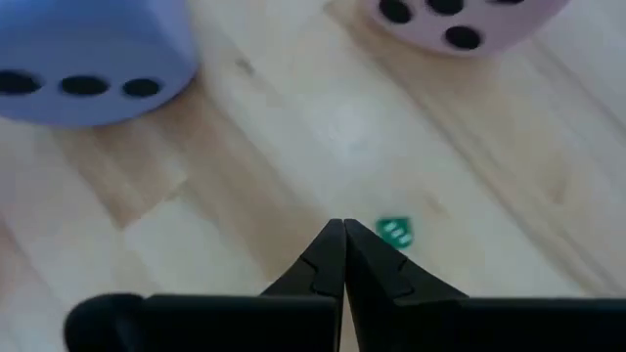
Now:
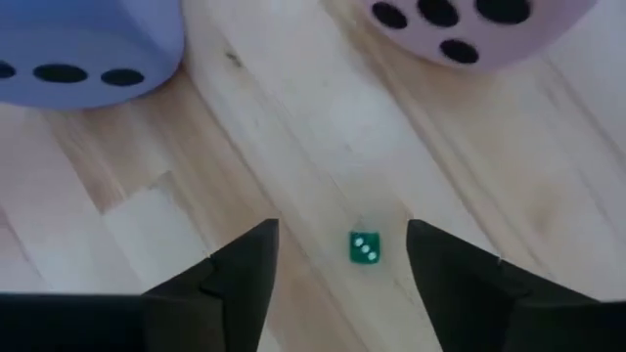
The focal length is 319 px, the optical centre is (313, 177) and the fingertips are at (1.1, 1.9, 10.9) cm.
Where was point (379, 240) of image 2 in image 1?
[412, 224]
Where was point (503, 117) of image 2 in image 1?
[507, 99]
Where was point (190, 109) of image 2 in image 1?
[207, 118]
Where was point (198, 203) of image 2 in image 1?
[222, 210]
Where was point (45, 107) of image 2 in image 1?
[62, 123]
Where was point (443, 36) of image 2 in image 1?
[448, 24]
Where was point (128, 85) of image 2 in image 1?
[146, 96]
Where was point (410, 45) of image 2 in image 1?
[414, 37]
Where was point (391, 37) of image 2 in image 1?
[395, 31]
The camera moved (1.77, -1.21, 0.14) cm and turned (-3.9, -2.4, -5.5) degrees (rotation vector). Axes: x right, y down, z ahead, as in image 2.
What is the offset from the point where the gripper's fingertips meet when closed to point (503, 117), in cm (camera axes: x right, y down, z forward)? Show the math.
In image 1: (507, 99)
Lens distortion: small
With the camera's turn undone = (507, 99) rotated by (3.9, 2.4, 5.5) degrees = (537, 94)
Parallax in x = 537 - 503 = 34 px
Pixels from centre = 537 - 313 = 224 px
Depth = (focal length * move right - pixels from centre * move ahead) / parallax = (319 * 1.77 - 224 * 0.14) / 34 = (564.63 - 31.36) / 34 = 533.27 / 34 = 15.7 cm
Right of the camera ~ 9.5 cm
Down from the camera ~ -3.0 cm
From the fingertips = (right, down, depth) - fingertips = (9.5, -3.0, 15.7) - (1.1, 1.9, 10.9) = (8.4, -4.9, 4.8) cm
Between the fingers? no
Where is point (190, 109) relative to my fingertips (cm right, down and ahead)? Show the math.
In image 1: (207, 118)
Lens distortion: small
With the camera's turn undone = (207, 118) rotated by (3.9, 2.4, 5.5) degrees = (227, 87)
Parallax in x = 227 - 190 = 37 px
Pixels from centre = 227 - 313 = -86 px
Depth = (focal length * move right - pixels from centre * move ahead) / parallax = (319 * 1.77 - (-86) * 0.14) / 37 = (564.63 - (-12.04)) / 37 = 576.67 / 37 = 15.6 cm
Right of the camera = (x - centre x) * depth / focal length = (190 - 313) * 15.6 / 319 = -6.0 cm
Down from the camera = (y - centre y) * depth / focal length = (109 - 177) * 15.6 / 319 = -3.3 cm
From the fingertips = (right, down, depth) - fingertips = (-6.0, -3.3, 15.6) - (1.1, 1.9, 10.9) = (-7.1, -5.2, 4.7) cm
Between the fingers? no
